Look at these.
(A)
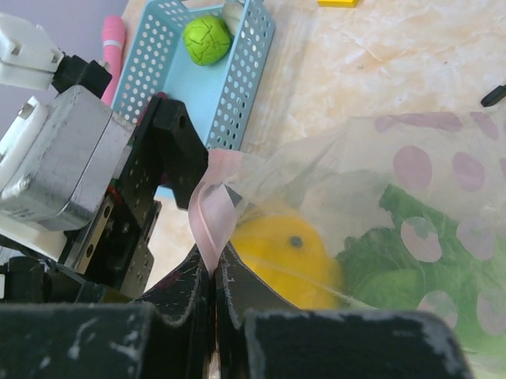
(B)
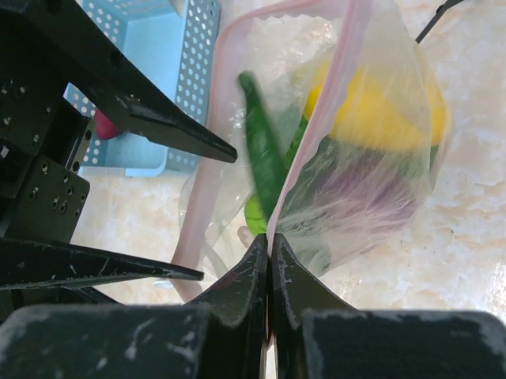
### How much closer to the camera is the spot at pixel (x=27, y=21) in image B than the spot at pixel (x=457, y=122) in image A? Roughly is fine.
0.23 m.

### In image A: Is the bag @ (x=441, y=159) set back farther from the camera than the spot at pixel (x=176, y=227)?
No.

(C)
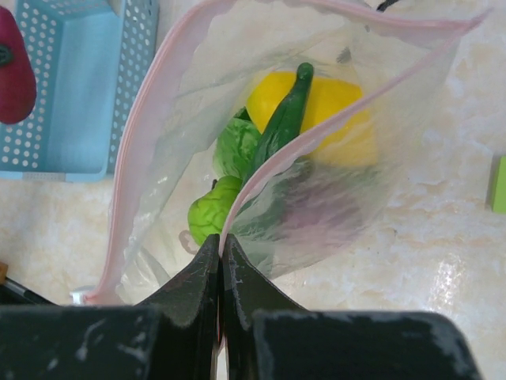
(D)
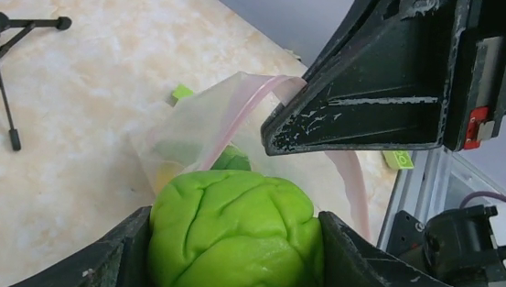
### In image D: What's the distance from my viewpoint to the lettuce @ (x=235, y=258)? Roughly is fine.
0.11 m.

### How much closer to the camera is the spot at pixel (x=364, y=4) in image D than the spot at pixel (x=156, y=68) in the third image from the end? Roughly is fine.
0.38 m.

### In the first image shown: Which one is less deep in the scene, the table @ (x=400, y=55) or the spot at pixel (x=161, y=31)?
The table @ (x=400, y=55).

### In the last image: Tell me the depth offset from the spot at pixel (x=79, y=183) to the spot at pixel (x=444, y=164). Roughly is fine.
0.30 m.

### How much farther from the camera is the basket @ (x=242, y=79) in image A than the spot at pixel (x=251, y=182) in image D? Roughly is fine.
0.32 m.

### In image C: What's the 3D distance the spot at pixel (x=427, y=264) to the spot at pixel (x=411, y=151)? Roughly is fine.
0.12 m.

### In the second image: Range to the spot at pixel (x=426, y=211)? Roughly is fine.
0.36 m.

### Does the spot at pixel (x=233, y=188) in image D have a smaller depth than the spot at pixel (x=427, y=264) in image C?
Yes.

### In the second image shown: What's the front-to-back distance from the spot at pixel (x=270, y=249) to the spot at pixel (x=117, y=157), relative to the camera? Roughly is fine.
0.45 m.

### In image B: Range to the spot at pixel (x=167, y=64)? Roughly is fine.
0.56 m.

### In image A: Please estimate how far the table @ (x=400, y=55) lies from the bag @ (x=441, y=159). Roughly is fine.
0.14 m.

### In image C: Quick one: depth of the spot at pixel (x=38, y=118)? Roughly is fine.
0.52 m.

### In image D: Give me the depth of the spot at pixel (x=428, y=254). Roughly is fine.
0.46 m.

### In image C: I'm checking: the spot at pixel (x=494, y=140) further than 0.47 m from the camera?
No.

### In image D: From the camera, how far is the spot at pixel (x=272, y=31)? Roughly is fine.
0.75 m.

